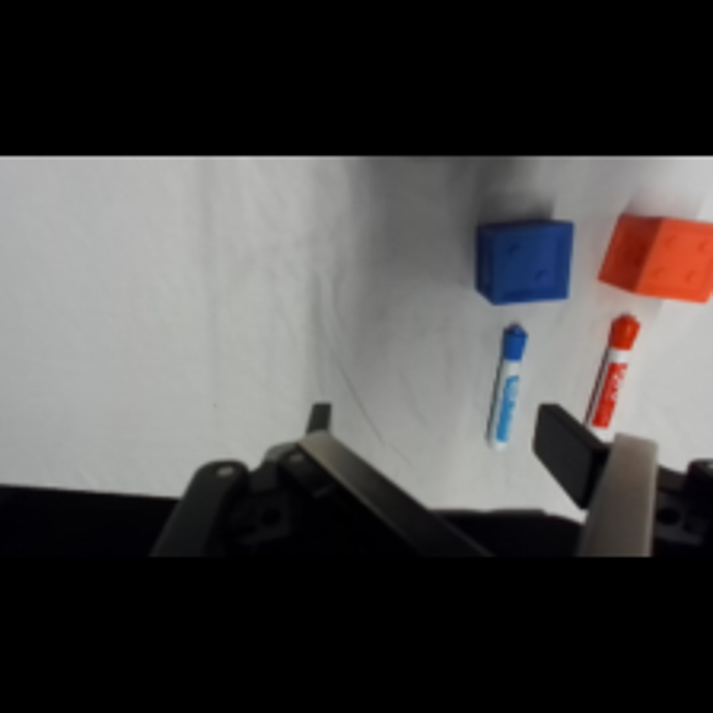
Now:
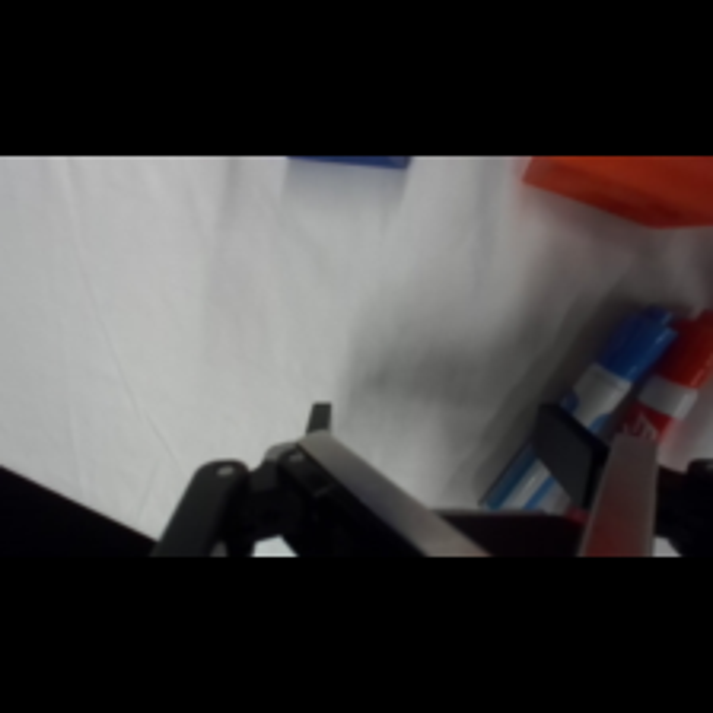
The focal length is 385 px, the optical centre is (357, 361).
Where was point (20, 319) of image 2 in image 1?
[295, 409]
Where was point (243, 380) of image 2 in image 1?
[450, 404]
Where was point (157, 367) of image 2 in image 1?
[394, 412]
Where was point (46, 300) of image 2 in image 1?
[315, 393]
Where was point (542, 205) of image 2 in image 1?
[599, 289]
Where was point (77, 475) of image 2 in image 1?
hidden
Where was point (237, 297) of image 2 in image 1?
[444, 363]
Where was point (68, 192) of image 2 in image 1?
[334, 332]
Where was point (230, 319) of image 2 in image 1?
[441, 375]
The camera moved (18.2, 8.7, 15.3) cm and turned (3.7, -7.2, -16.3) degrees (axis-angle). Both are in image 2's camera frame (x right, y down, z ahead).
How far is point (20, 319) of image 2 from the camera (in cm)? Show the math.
Same point in image 1: (295, 409)
Lens distortion: small
With the camera's turn undone = (295, 409) rotated by (-3.7, 7.2, 16.3) degrees = (329, 421)
Parallax in x = 329 - 20 = 309 px
Pixels from centre = 329 - 357 = -28 px
Depth = (focal length * move right - pixels from centre * move ahead) / parallax = (385 * 18.2 - (-28) * 15.3) / 309 = (7007 - (-428.4)) / 309 = 7435.4 / 309 = 24.1 cm
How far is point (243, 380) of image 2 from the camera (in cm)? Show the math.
Same point in image 1: (450, 404)
Lens distortion: small
With the camera's turn undone = (450, 404) rotated by (-3.7, 7.2, 16.3) degrees = (483, 464)
Parallax in x = 483 - 243 = 240 px
Pixels from centre = 483 - 357 = 126 px
Depth = (focal length * move right - pixels from centre * move ahead) / parallax = (385 * 18.2 - 126 * 15.3) / 240 = (7007 - 1927.8) / 240 = 5079.2 / 240 = 21.2 cm
